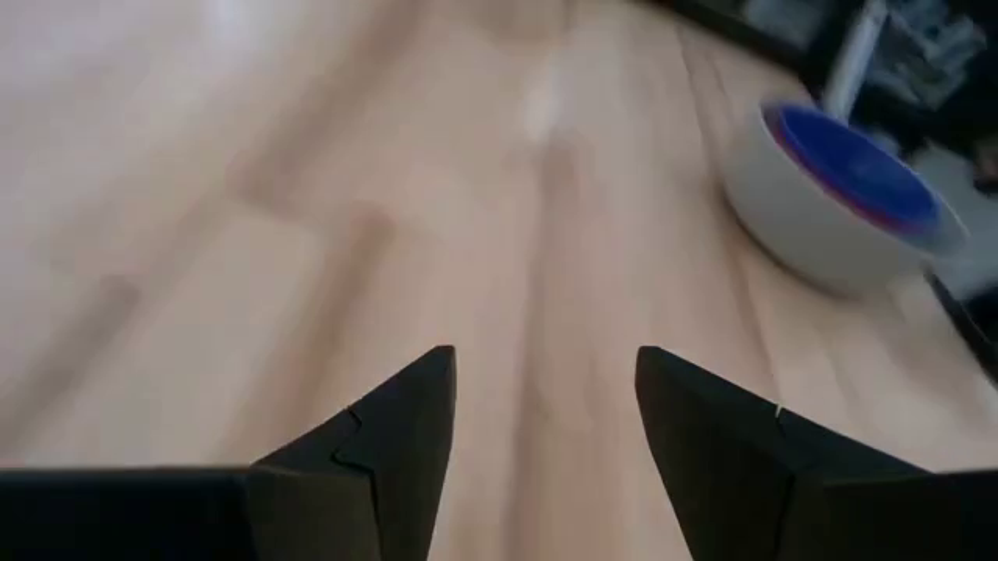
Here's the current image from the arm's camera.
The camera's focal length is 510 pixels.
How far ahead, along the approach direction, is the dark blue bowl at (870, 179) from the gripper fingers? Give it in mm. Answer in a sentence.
Only counting the approach direction, the dark blue bowl at (870, 179) is forward of the fingertip plane by 279 mm.
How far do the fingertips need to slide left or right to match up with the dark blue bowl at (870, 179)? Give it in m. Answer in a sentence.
The lateral move that lines the hand up with the dark blue bowl at (870, 179) is 0.261 m right.
